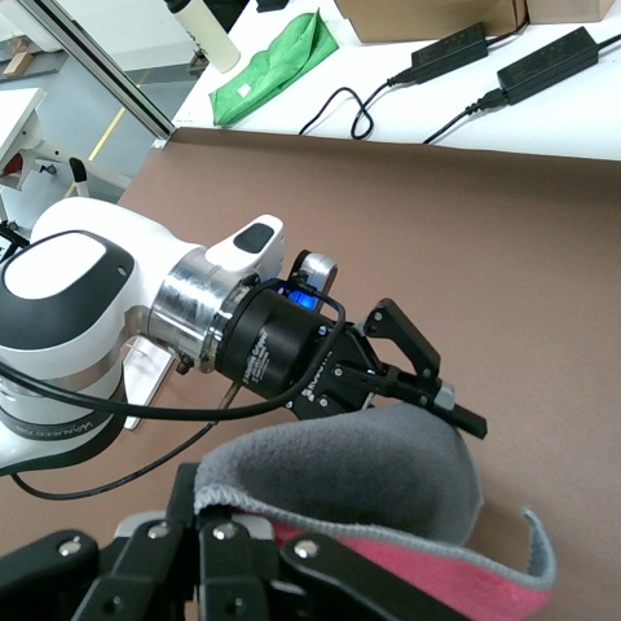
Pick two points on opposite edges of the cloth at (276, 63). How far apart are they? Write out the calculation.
Actual size ≈ 27.6 cm
Edges: (213, 112), (325, 26)
Size in pixels = √((325 − 213)² + (112 − 26)²) = 141 px
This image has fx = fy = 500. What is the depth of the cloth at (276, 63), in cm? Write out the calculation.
Depth = focal length × actual size / size in pixels = 500 × 27.6 / 141 = 97.9 cm
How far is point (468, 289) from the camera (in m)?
0.603
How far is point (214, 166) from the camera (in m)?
1.024
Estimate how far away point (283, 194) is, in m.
0.865
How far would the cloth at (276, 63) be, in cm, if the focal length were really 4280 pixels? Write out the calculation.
Depth = focal length × actual size / size in pixels = 4280 × 27.6 / 141 = 837.8 cm
